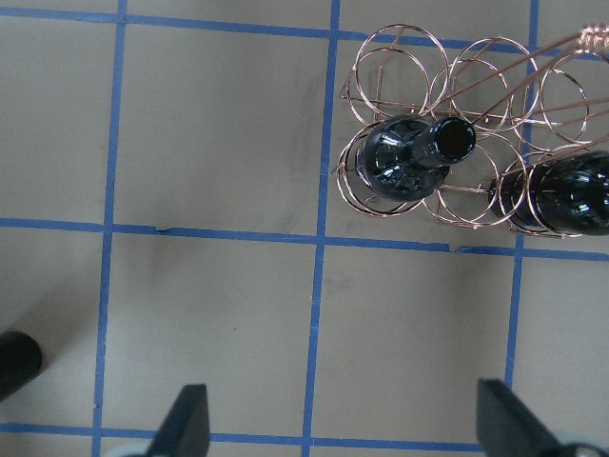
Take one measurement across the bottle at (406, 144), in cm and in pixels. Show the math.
Actual span ≈ 6.6 cm
Opposite edges: (382, 122), (444, 177)
Span in the image = √((444 - 382)² + (177 - 122)²) = 83 px
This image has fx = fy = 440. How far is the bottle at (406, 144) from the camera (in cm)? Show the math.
Depth = focal length × actual span / span in the image = 440 × 6.6 / 83 = 35.0 cm
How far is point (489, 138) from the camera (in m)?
0.521
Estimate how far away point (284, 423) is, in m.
0.523
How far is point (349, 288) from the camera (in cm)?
52.0
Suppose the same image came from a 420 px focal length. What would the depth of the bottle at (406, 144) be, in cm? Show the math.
Depth = focal length × actual span / span in the image = 420 × 6.6 / 83 = 33.4 cm
